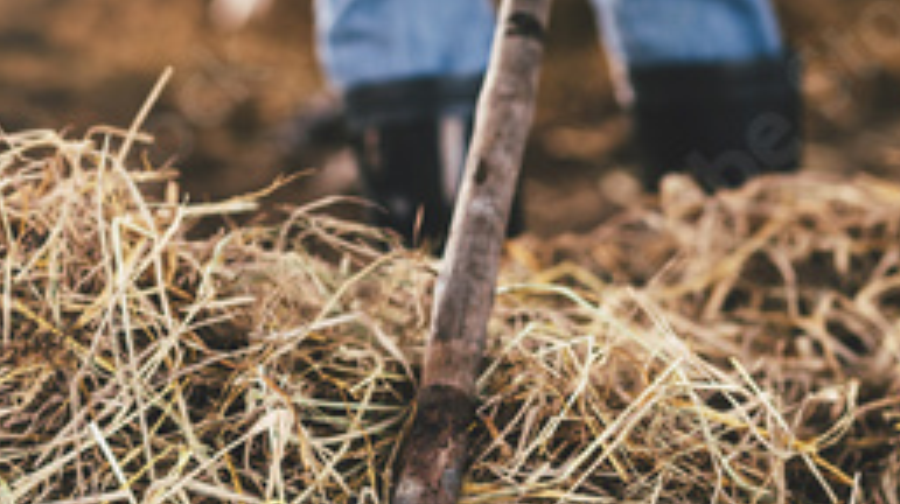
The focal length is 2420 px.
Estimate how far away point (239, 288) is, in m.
1.740
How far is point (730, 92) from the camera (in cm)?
214.7
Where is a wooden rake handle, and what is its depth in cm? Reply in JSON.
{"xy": [509, 61], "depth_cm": 179.3}
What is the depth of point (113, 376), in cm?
164.4
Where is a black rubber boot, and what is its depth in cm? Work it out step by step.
Position in the image: (414, 152)
Opposite edges: (404, 82), (425, 243)
Apparent size = sqrt((425 - 404)^2 + (243 - 82)^2) = 162 px
Physical size: about 13.6 cm
Distance from the camera = focal length * physical size / apparent size = 2420 * 13.6 / 162 = 203.2 cm
